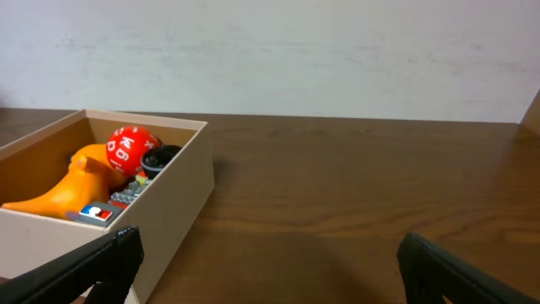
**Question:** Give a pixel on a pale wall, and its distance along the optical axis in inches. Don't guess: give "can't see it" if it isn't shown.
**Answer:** <338, 51>, 21.7 in

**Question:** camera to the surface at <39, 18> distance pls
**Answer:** about 21.3 in

